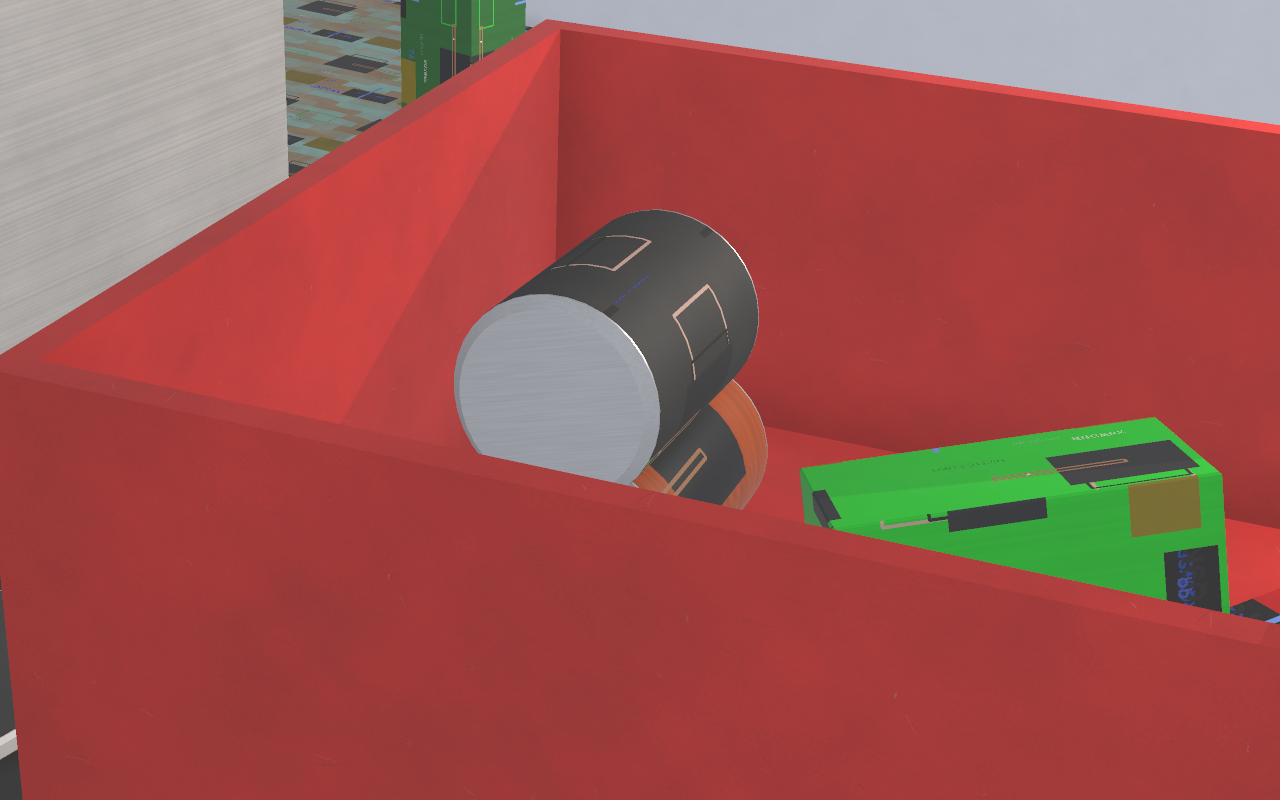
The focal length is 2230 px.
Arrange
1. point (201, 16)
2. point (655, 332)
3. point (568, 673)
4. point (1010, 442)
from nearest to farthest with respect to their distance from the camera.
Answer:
point (568, 673), point (655, 332), point (1010, 442), point (201, 16)

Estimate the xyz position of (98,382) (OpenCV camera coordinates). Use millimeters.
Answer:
(-150, -5, 618)

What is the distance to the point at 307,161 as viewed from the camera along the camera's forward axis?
406.4 cm

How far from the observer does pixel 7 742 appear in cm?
74.3

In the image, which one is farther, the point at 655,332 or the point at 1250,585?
the point at 1250,585

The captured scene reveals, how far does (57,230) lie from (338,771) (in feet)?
2.202

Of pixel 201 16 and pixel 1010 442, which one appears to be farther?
pixel 201 16

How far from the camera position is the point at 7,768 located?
74.1 centimetres

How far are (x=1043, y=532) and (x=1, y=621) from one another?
37.4 cm

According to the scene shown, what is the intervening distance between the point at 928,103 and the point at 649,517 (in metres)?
0.390

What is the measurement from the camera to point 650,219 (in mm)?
800

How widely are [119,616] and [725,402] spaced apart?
28.9 cm

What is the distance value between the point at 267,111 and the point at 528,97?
1.569ft

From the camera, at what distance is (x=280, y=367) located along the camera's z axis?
76.8 cm

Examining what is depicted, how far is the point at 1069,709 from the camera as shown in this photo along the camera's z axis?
1.768ft

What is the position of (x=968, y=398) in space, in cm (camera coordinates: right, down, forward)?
(14.0, -0.1, 94.7)

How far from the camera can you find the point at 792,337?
0.967 meters

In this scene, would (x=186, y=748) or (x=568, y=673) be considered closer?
(x=568, y=673)

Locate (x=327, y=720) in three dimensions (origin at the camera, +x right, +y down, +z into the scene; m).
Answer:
(-0.088, 0.090, 0.628)

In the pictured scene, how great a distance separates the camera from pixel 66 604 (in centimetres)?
64.7

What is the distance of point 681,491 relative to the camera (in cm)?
80.3

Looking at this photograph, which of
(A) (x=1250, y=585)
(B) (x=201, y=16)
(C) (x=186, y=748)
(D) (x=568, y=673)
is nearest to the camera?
(D) (x=568, y=673)

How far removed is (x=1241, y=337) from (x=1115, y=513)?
0.591ft
